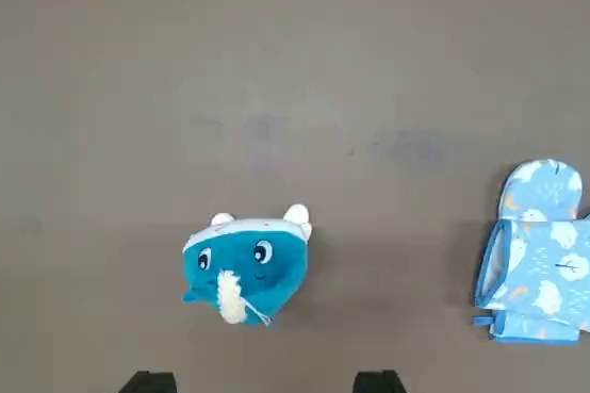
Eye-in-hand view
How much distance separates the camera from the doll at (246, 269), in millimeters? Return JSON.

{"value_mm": 410}

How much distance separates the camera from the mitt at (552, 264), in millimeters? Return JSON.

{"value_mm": 559}

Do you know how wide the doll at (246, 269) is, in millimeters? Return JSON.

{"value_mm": 136}

